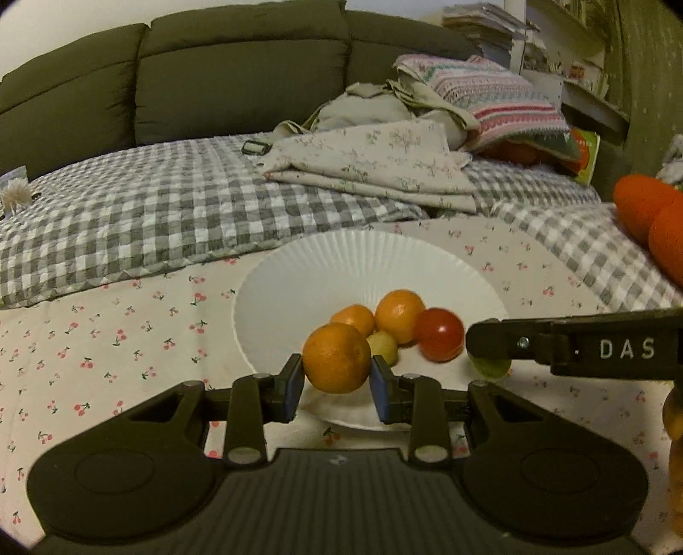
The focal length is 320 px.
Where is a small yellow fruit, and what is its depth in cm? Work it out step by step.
Pixel: (383, 346)
Edges: (378, 331), (389, 365)
Size in pixels = sqrt((389 - 378)**2 + (365 - 331)**2) = 36 px
Real size ~ 2.6 cm
Depth = focal length * real size / size in pixels = 320 * 2.6 / 36 = 23.1 cm
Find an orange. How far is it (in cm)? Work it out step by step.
Pixel: (335, 353)
Edges: (336, 322), (336, 393)
Size in pixels = 393 - 322 = 71 px
Real size ~ 3.5 cm
Depth = focal length * real size / size in pixels = 320 * 3.5 / 71 = 15.8 cm
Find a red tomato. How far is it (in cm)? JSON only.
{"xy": [439, 332], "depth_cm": 20.9}
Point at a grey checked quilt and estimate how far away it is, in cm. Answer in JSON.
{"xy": [155, 208], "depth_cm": 32.6}
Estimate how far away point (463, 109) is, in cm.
53.6
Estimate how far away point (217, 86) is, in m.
0.655
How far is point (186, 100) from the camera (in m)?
0.647
